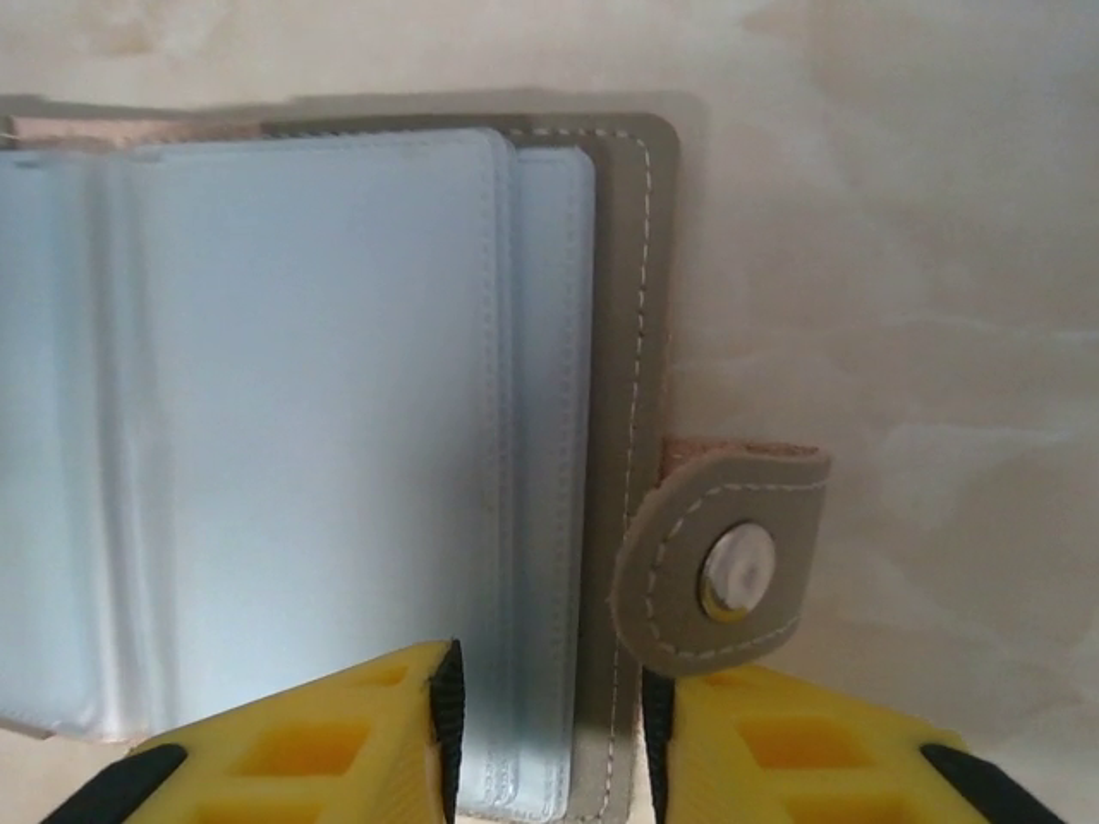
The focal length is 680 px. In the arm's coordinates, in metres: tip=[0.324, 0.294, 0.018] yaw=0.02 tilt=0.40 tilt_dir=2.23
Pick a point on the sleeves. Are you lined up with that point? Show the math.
Sleeves: pixel (311, 431)
Going straight down, the gripper lands at: (554, 674)
Offset right in the picture ≈ -0.034 m
Offset up in the picture ≈ 0.034 m
Picture right, in the arm's axes = (cos(yaw), sin(yaw)) = (cos(0.02), sin(0.02)) = (1.000, 0.020)
Picture up, in the arm's axes = (-sin(yaw), cos(yaw)) = (-0.020, 1.000)
Move = offset right * picture right + offset up * picture up = -0.034 * (1.000, 0.020) + 0.034 * (-0.020, 1.000) = (-0.035, 0.033) m
Target = tip + move = (0.324, 0.294) + (-0.035, 0.033) = (0.289, 0.327) m
Length of the move = sqrt((-0.035)^2 + 0.033^2) = 0.048 m
Lined up (within 0.02 m)? 0.048 >= 0.02, so no
